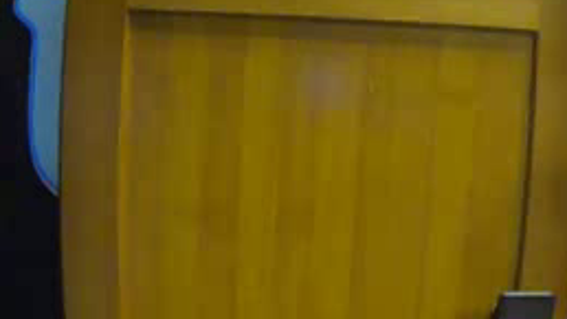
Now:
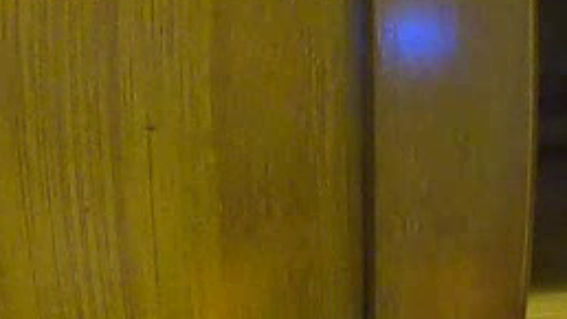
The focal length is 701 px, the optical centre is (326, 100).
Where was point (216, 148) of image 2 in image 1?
[465, 217]
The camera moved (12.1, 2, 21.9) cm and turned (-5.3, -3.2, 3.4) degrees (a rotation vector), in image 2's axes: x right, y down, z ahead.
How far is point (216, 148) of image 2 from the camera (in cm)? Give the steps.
Same point in image 1: (465, 217)
Lens distortion: too large to triangulate
Estimated depth: about 14.5 cm
